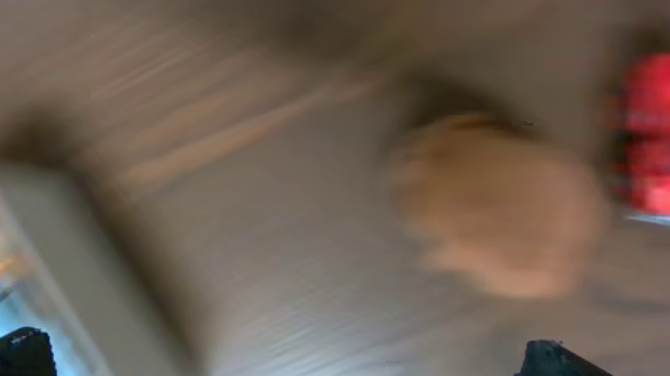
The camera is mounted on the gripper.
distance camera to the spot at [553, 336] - 33.7 cm.
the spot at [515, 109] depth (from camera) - 34.9 cm.
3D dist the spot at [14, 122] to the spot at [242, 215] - 18.6 cm.
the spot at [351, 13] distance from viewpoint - 35.4 cm.
